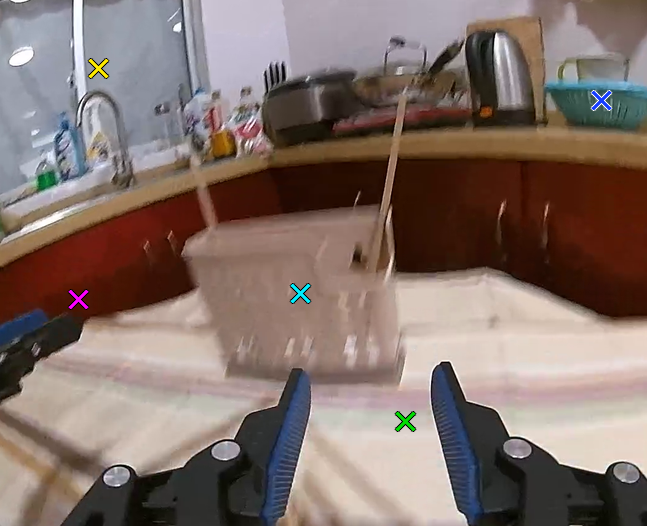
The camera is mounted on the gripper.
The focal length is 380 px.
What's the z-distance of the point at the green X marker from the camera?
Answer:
About 27.5 centimeters
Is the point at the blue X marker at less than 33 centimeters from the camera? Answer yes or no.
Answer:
No
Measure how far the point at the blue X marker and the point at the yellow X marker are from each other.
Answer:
About 173.3 centimeters
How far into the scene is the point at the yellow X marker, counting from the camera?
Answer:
About 122.7 centimeters
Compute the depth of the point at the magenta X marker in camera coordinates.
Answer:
About 74.0 centimeters
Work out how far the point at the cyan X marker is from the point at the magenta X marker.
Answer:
About 71.0 centimeters
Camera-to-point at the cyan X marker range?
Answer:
About 30.2 centimeters
